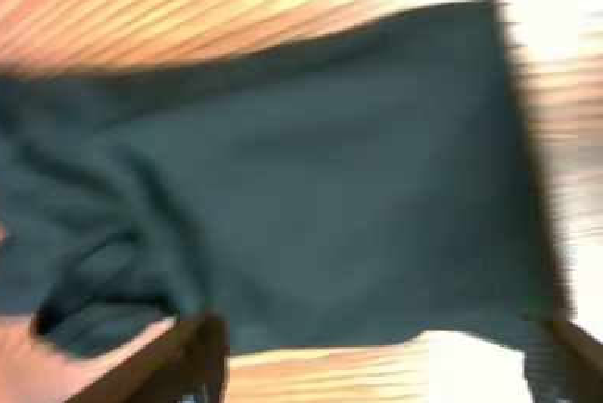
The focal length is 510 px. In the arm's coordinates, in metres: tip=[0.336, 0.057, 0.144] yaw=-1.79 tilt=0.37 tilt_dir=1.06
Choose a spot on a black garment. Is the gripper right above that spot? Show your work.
Black garment: at (283, 189)
Spot straight below the gripper: (491, 131)
Error right in the picture ≈ -0.099 m
Error up in the picture ≈ -0.037 m
Picture right, in the arm's axes = (cos(yaw), sin(yaw)) = (cos(-1.79), sin(-1.79)) = (-0.217, -0.976)
Picture up, in the arm's axes = (-sin(yaw), cos(yaw)) = (0.976, -0.217)
Move = error right × picture right + error up × picture up = -0.099 × (-0.217, -0.976) + (-0.037) × (0.976, -0.217) = (-0.015, 0.105) m
New position = tip + move = (0.336, 0.057) + (-0.015, 0.105) = (0.321, 0.162) m
Length of the move = √((-0.015)² + 0.105²) = 0.106 m
Lined up (within 0.02 m)? 0.106 ≥ 0.02, so no
